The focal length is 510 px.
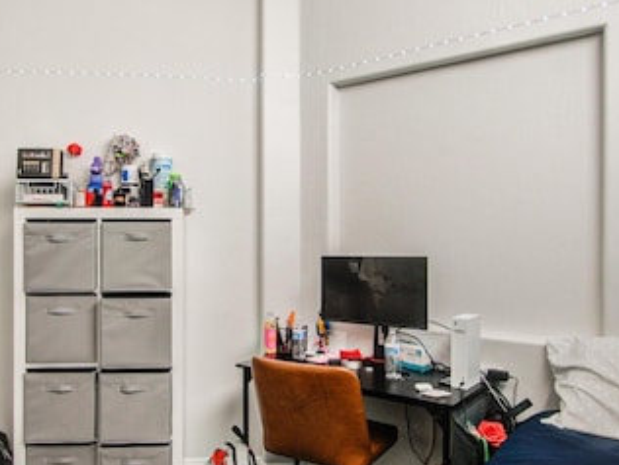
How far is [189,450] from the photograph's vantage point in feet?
9.50

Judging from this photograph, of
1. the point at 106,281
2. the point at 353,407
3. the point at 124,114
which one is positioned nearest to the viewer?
the point at 353,407

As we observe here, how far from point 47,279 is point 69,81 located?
1.20 metres

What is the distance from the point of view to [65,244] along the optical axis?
92.6 inches

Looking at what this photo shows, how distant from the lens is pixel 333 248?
2.85 m

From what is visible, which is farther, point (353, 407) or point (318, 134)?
point (318, 134)

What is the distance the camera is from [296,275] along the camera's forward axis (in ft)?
9.60

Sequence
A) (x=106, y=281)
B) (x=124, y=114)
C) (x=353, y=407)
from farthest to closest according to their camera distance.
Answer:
1. (x=124, y=114)
2. (x=106, y=281)
3. (x=353, y=407)

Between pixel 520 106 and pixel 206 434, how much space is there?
2.39m

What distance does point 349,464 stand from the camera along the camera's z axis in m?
2.05

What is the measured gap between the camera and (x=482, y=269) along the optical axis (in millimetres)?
2452

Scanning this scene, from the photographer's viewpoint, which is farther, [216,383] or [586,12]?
[216,383]

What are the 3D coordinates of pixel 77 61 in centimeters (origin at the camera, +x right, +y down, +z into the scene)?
(-136, -99, 282)

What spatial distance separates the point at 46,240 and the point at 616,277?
249 cm

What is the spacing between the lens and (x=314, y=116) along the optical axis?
2.88 m

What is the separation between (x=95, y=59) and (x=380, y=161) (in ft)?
5.70

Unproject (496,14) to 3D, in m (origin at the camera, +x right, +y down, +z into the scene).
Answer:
(0.83, -0.99, 2.38)

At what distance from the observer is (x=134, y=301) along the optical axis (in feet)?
7.92

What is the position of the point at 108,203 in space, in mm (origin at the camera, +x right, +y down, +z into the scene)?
(-1059, -153, 2556)

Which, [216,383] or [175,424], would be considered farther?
[216,383]

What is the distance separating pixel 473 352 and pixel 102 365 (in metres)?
1.71

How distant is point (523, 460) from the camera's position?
5.45 feet

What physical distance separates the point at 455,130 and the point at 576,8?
672 millimetres
